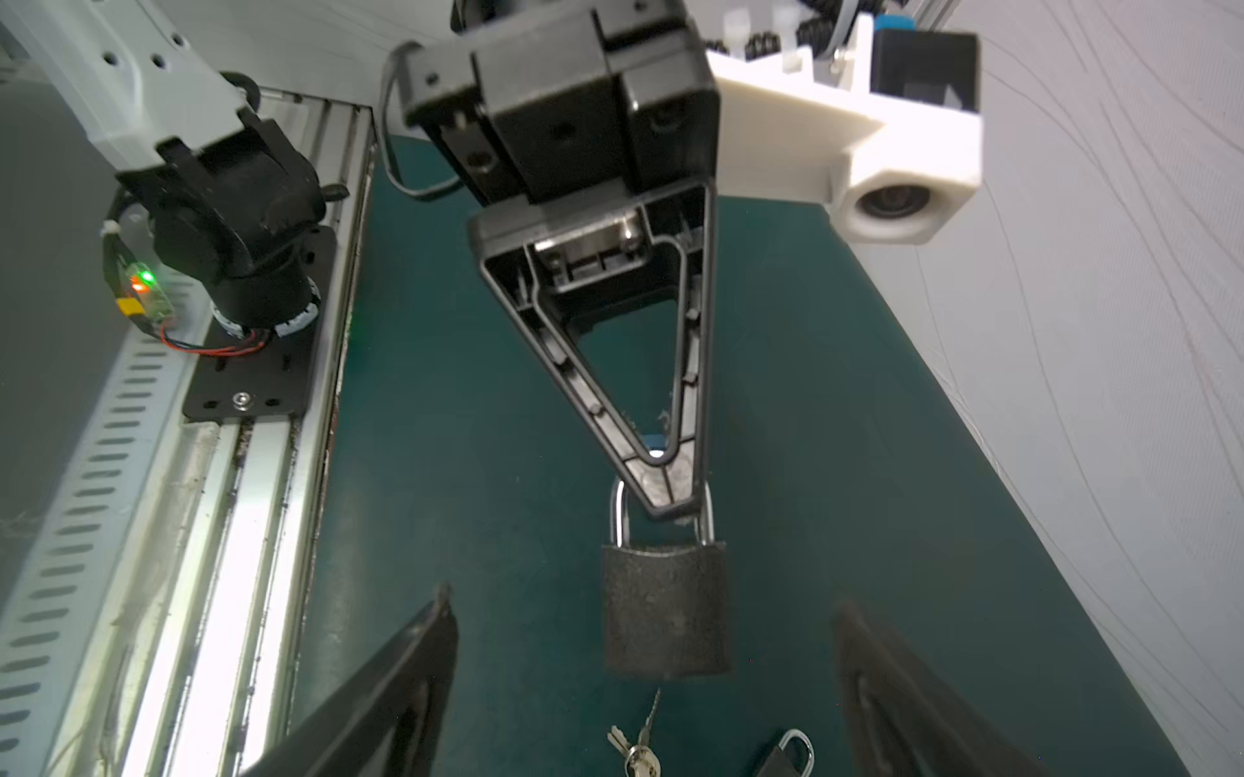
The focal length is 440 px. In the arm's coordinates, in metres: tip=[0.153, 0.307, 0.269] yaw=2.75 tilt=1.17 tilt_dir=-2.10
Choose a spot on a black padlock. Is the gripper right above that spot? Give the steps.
Black padlock: pixel (792, 735)
Spot straight below the gripper: (621, 637)
Offset right in the picture: about 0.196 m
Offset up in the picture: about -0.012 m
Picture right, in the arm's axes = (cos(yaw), sin(yaw)) = (cos(2.75), sin(2.75)) = (-0.924, 0.382)
Picture up, in the arm's axes = (-sin(yaw), cos(yaw)) = (-0.382, -0.924)
Move = offset right * picture right + offset up * picture up = 0.196 * (-0.924, 0.382) + (-0.012) * (-0.382, -0.924) = (-0.177, 0.086) m
Goal = tip + move = (0.153, 0.307) + (-0.177, 0.086) = (-0.024, 0.393) m
Length of the move = sqrt((-0.177)^2 + 0.086^2) = 0.197 m
Lined up (within 0.02 m)? 0.197 >= 0.02, so no
